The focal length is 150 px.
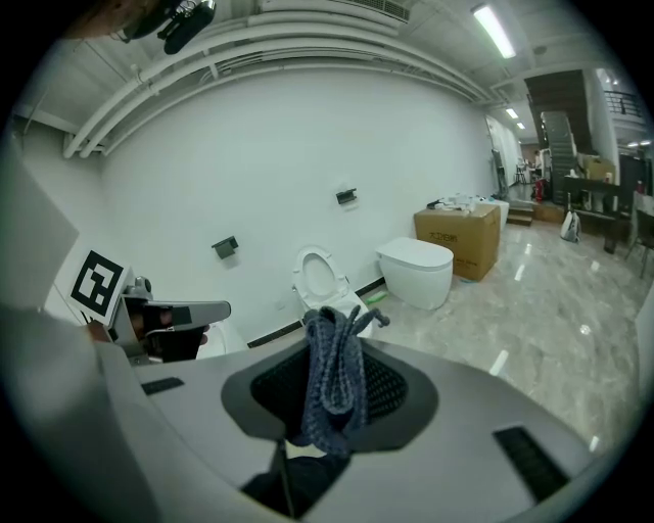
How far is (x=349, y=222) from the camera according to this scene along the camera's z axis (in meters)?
1.461

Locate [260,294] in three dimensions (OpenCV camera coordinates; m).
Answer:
(-0.657, 0.297, 1.344)

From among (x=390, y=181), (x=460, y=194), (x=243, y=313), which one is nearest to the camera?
(x=243, y=313)

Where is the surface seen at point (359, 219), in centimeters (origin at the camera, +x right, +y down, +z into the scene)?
(28.2, -43.4, 148.4)

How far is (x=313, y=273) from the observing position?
1.125 metres

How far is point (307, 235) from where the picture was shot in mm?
1364

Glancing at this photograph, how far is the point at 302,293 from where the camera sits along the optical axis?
3.615 feet

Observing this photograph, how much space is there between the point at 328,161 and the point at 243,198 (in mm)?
812

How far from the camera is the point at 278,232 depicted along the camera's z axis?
127.8 centimetres

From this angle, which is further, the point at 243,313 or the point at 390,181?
the point at 390,181

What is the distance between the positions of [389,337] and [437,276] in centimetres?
59.1

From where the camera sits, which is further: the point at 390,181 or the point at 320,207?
the point at 390,181

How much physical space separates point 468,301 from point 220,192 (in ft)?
7.513

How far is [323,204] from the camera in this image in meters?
1.344

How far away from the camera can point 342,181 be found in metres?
1.343

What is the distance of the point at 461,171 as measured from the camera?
6.009 ft

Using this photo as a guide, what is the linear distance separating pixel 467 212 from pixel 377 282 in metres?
1.177

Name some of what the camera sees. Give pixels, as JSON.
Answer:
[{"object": "dark blue-grey cloth", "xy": [332, 378]}]
